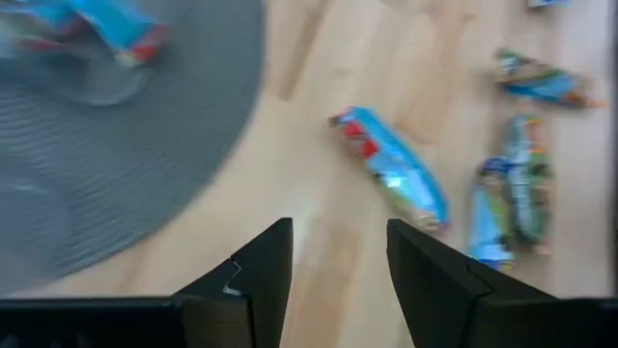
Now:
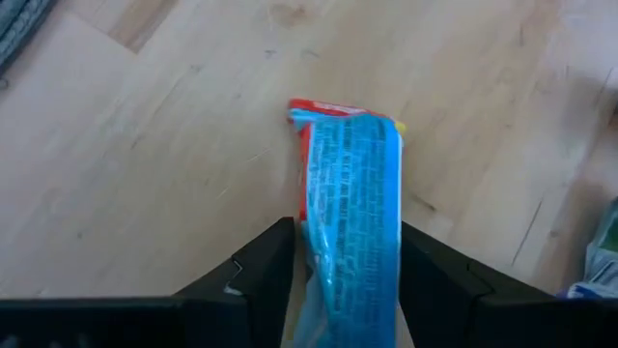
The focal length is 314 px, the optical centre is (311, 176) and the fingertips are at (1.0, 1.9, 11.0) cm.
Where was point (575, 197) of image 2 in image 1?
[491, 128]
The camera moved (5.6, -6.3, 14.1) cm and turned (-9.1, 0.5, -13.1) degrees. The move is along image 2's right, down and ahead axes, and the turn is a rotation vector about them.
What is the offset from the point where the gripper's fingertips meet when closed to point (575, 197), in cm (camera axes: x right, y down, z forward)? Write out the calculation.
In image 1: (491, 128)
Lens distortion: small
With the camera's turn undone = (491, 128) rotated by (9.1, -0.5, 13.1) degrees = (504, 120)
Parallax in y = 120 - 197 = -77 px
Pixels from centre = 120 - 176 = -56 px
Depth = (focal length * move down - pixels from centre * move ahead) / parallax = (314 * (-6.3) - (-56) * 14.1) / (-77) = (-1978.2 - (-789.6)) / (-77) = -1188.6 / (-77) = 15.4 cm
Right of the camera ≈ 13.2 cm
Down from the camera ≈ 1.0 cm
Offset = (right, down, depth) - fingertips = (13.2, 1.0, 15.4) - (1.0, 1.9, 11.0) = (12.2, -0.9, 4.4) cm
Between the fingers? no
